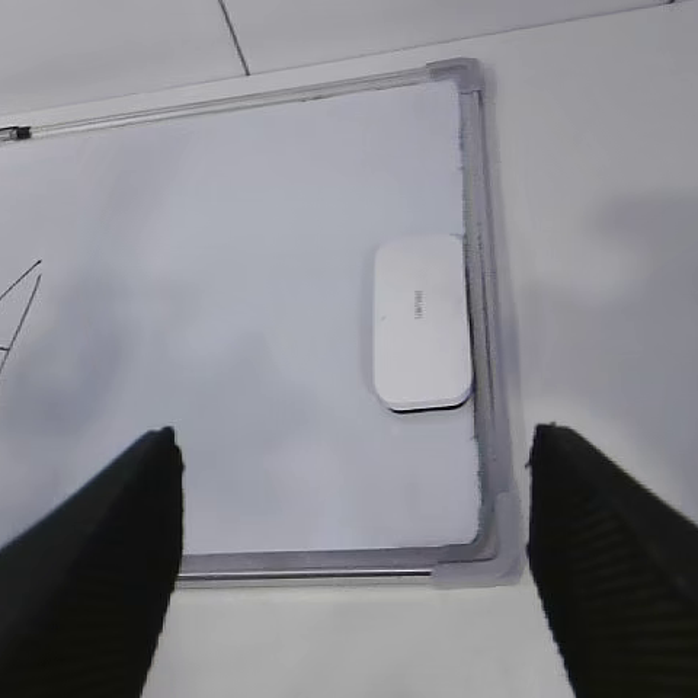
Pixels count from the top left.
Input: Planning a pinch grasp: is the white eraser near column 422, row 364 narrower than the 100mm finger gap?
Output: Yes.
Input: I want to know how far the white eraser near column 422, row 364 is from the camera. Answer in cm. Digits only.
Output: 44.2
